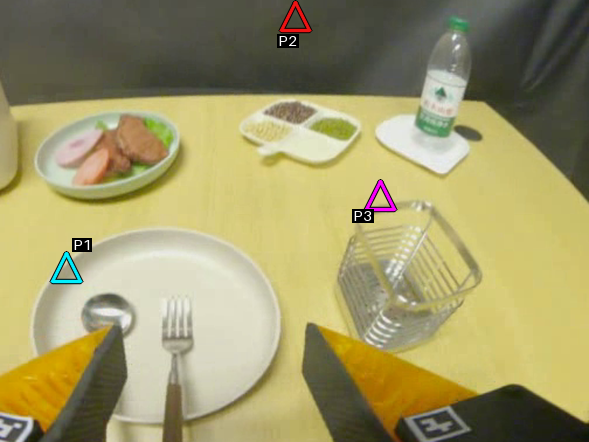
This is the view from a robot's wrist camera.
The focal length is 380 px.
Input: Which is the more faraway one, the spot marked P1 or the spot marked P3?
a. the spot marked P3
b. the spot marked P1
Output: a
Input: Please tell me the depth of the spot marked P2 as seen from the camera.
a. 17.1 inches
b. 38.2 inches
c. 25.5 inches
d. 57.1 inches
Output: c
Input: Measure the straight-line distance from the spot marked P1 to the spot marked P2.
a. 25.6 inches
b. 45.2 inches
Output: a
